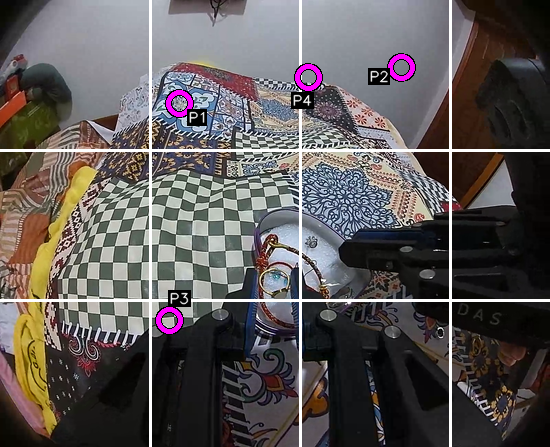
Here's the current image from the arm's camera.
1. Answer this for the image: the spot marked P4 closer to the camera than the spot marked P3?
Nope.
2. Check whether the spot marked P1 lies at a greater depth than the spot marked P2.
Nope.
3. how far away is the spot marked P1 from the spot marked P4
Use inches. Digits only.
45
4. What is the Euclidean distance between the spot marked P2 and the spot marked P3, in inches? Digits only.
76
